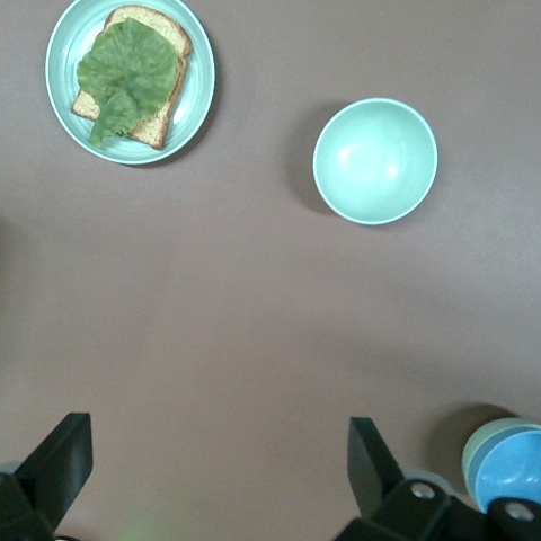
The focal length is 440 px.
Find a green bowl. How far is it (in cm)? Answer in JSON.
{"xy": [375, 151], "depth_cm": 51.5}
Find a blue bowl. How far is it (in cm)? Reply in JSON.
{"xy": [533, 464], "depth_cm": 55.5}
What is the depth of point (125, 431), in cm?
61.8
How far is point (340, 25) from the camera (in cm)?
50.2
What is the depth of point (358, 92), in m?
0.515
